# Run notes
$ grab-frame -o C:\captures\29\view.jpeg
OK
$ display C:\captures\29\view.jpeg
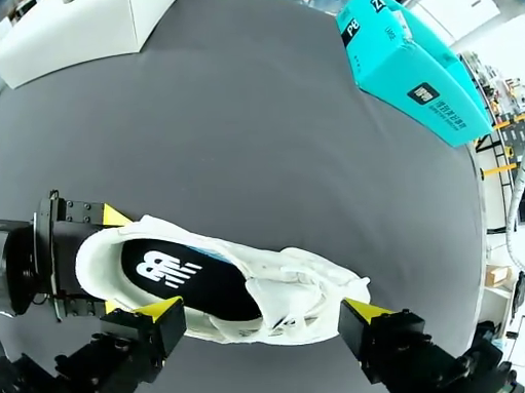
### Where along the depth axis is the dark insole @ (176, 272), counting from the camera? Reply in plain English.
From where the picture was taken, the dark insole @ (176, 272) is about 17.9cm away.

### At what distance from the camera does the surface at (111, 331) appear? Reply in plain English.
The camera is separated from the surface at (111, 331) by 5.5cm.

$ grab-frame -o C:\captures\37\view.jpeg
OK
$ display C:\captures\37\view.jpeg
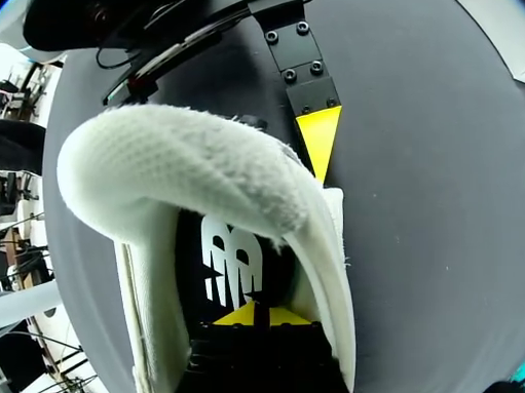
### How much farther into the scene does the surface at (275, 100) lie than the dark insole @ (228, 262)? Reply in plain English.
Depth-wise, the surface at (275, 100) exceeds the dark insole @ (228, 262) by 2.4cm.

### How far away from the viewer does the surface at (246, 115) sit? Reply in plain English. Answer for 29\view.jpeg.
The distance between the lens and the surface at (246, 115) is 27.3cm.

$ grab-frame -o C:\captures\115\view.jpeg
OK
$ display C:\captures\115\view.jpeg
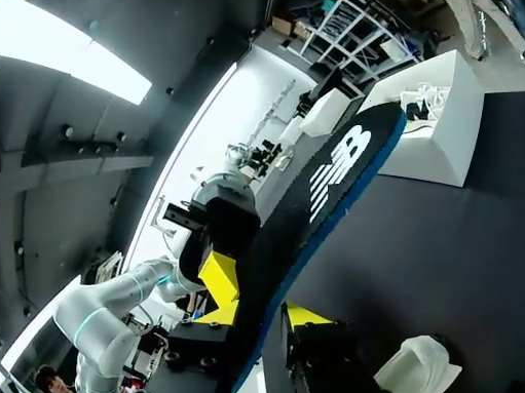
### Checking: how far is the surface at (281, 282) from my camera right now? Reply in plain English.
The distance from the camera to the surface at (281, 282) is 8.7cm.

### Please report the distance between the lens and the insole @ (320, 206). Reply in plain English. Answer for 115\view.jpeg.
The camera is separated from the insole @ (320, 206) by 9.2cm.

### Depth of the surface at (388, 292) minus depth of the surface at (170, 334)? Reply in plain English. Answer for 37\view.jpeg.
The surface at (388, 292) is more remote from the camera than the surface at (170, 334) by 5.0cm.

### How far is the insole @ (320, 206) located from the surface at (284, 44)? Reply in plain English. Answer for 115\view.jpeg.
Going straight from the insole @ (320, 206) to the surface at (284, 44) covers 523.3cm.

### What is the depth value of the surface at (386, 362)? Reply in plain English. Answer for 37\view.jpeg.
Measured from the camera, the surface at (386, 362) is 10.7cm away.

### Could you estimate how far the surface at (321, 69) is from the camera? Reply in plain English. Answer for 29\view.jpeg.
The z-distance from the camera to the surface at (321, 69) is 33.1cm.

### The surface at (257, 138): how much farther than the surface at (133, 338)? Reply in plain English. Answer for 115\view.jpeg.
Subtracting the depth of the surface at (133, 338) from that of the surface at (257, 138) gives 383.5cm.

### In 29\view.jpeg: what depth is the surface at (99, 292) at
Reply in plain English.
Relative to the camera, the surface at (99, 292) sits at a depth of 10.8cm.

